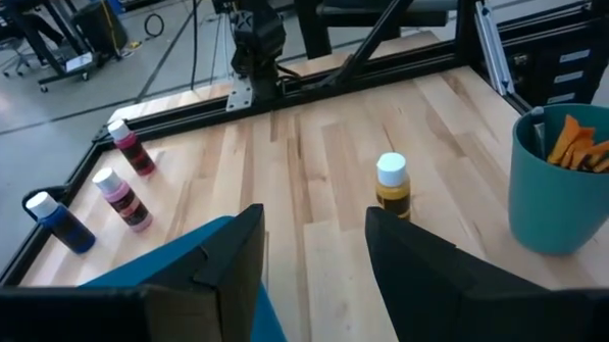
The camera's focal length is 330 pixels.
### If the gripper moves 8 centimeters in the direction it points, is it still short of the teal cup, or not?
Yes.

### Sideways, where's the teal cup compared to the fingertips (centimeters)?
For the teal cup: 19.8 centimeters to the right.

